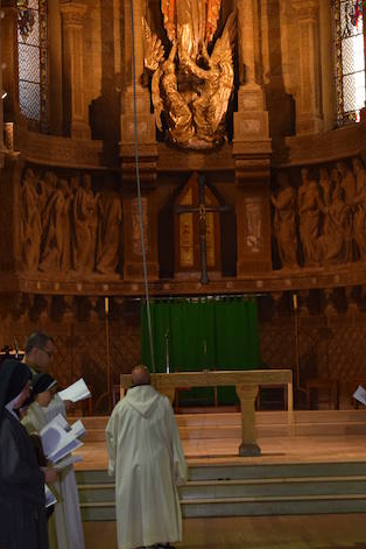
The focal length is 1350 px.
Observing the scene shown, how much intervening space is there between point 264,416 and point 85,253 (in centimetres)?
478

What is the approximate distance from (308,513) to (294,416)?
6.29 meters

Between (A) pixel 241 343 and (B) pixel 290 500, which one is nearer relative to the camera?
(B) pixel 290 500

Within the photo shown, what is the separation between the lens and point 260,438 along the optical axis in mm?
19105

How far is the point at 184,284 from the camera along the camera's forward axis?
2304 cm

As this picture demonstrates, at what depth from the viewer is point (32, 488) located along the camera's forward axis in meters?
6.76

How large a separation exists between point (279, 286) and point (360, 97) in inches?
143

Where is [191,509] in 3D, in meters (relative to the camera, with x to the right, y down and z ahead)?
(0.09, 2.35, 13.59)

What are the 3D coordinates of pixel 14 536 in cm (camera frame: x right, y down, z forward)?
(-82, 128, 668)

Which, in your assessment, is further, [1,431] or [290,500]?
[290,500]

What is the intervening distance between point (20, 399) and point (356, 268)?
1576 centimetres

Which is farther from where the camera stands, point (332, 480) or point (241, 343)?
point (241, 343)

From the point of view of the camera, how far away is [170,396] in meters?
20.2

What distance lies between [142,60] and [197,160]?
2037mm

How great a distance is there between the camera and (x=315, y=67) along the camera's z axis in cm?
2368

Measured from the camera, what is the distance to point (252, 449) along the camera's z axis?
51.5 feet

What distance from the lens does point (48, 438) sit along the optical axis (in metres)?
9.40

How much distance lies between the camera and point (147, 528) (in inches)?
437

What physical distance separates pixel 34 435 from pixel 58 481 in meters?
1.93

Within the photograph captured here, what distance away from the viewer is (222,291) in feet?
75.3

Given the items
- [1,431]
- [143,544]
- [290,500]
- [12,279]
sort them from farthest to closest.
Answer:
[12,279], [290,500], [143,544], [1,431]

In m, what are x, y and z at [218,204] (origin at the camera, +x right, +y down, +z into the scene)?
(0.62, -1.22, 23.60)

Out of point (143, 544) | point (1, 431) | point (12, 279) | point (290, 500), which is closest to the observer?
point (1, 431)
